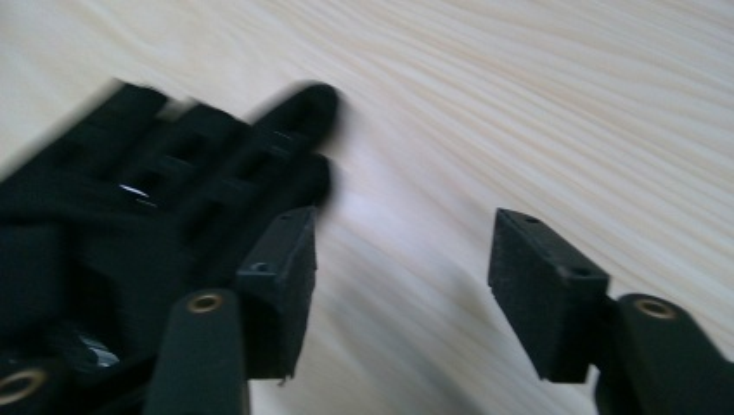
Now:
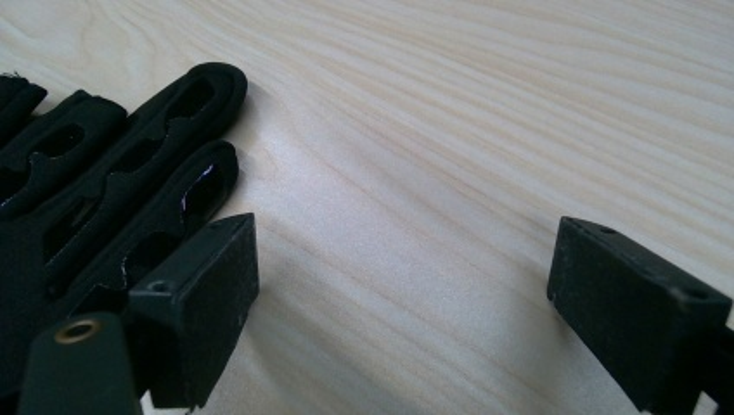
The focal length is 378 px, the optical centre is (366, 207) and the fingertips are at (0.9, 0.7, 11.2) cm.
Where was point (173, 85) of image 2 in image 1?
[282, 102]
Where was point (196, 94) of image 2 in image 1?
[299, 111]
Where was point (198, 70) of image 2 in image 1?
[303, 89]
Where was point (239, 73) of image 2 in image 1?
[339, 94]
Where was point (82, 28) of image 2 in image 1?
[188, 37]
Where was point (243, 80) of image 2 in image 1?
[341, 100]
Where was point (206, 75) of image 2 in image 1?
[311, 94]
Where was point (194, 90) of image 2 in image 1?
[300, 108]
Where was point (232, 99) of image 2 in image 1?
[332, 118]
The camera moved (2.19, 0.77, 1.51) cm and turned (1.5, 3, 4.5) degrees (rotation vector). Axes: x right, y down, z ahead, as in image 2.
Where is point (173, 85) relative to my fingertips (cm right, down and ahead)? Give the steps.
In image 1: (282, 102)
Lens distortion: small
Corrected for the turn = (282, 102) rotated by (-1.5, -3, -4.5) degrees = (254, 119)
Disparity in x = 254 − 173 = 81 px
Pixels from centre = 254 − 366 = -112 px
Depth = (focal length × move right − pixels from centre × move ahead) / disparity = (378 × 2.19 − (-112) × 1.51) / 81 = (827.82 − (-169.12)) / 81 = 996.94 / 81 = 12.3 cm
Right of the camera = (x − centre x) × depth / focal length = (173 − 366) × 12.3 / 378 = -6.3 cm
Down from the camera = (y − centre y) × depth / focal length = (85 − 207) × 12.3 / 378 = -4.0 cm
From the fingertips = (right, down, depth) − fingertips = (-6.3, -4.0, 12.3) − (0.9, 0.7, 11.2) = (-7.2, -4.7, 1.1) cm
Between the fingers? no
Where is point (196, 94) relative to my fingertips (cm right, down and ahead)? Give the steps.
In image 1: (299, 111)
Lens distortion: small
Corrected for the turn = (299, 111) rotated by (-1.5, -3, -4.5) degrees = (272, 127)
Disparity in x = 272 − 196 = 76 px
Pixels from centre = 272 − 366 = -94 px
Depth = (focal length × move right − pixels from centre × move ahead) / disparity = (378 × 2.19 − (-94) × 1.51) / 76 = (827.82 − (-141.94)) / 76 = 969.76 / 76 = 12.8 cm
Right of the camera = (x − centre x) × depth / focal length = (196 − 366) × 12.8 / 378 = -5.8 cm
Down from the camera = (y − centre y) × depth / focal length = (94 − 207) × 12.8 / 378 = -3.8 cm
From the fingertips = (right, down, depth) − fingertips = (-5.8, -3.8, 12.8) − (0.9, 0.7, 11.2) = (-6.7, -4.5, 1.6) cm
Between the fingers? no
